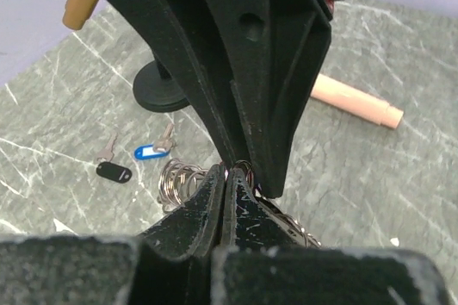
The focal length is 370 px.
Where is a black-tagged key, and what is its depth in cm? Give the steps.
Pixel: (109, 171)
Edge pixels: (97, 166), (130, 178)
Apparent span = sqrt((130 - 97)^2 + (178 - 166)^2) = 35 px
True span: about 4.8 cm
Distance from the camera = focal length * true span / apparent span = 370 * 4.8 / 35 = 50.7 cm
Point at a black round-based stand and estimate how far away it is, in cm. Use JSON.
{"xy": [160, 97], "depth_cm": 54.4}
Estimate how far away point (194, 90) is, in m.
0.142
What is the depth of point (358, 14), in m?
0.652
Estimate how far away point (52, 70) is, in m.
0.626
